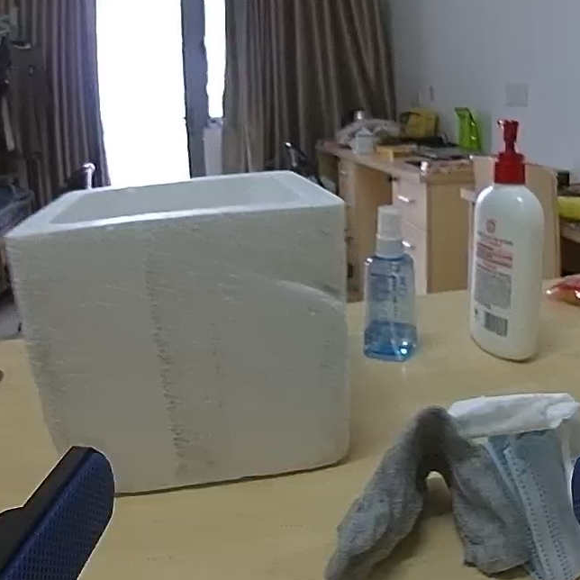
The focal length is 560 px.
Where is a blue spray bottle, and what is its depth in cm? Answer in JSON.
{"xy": [389, 290], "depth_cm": 44.9}
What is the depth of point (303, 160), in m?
3.156
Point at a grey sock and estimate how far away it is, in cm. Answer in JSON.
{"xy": [401, 508], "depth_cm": 23.6}
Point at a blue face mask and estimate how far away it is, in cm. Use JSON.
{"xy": [545, 517], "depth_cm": 21.4}
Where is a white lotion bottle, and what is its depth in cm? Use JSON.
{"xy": [506, 263], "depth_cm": 42.7}
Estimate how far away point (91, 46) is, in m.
3.154
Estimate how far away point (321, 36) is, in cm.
339.8
